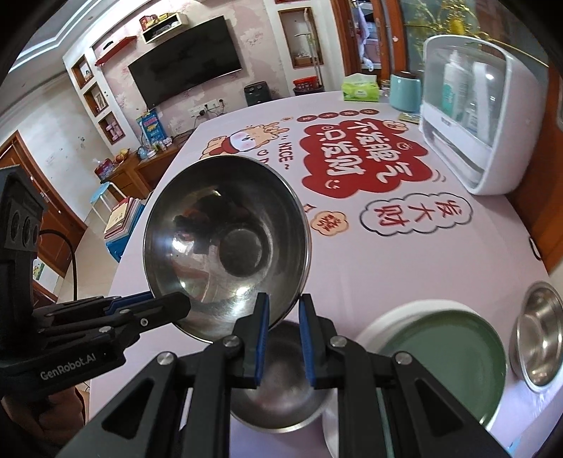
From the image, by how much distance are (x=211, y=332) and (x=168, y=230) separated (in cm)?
8.4

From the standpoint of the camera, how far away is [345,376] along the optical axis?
0.06m

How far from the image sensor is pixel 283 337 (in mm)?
185

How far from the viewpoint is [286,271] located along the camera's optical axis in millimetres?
140

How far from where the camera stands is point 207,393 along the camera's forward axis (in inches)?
1.92

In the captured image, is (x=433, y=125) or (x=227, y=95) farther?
(x=227, y=95)

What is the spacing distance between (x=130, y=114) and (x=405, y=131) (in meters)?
2.63

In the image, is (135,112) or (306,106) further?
(135,112)

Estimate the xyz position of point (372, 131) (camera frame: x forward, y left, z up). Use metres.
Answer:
(0.489, -0.233, 0.257)

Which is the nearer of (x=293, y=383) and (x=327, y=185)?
(x=293, y=383)

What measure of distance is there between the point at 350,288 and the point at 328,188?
0.19m

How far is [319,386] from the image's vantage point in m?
0.06

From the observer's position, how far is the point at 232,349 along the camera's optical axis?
0.07m

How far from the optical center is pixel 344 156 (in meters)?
0.43

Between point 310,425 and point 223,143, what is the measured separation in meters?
0.70

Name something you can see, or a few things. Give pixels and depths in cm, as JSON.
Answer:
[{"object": "tissue pack", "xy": [359, 92], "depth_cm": 62.6}, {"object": "teal canister", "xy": [405, 92], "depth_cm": 50.2}]

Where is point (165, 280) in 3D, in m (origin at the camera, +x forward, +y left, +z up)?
(0.146, 0.089, -0.038)

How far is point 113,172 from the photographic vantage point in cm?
180.0
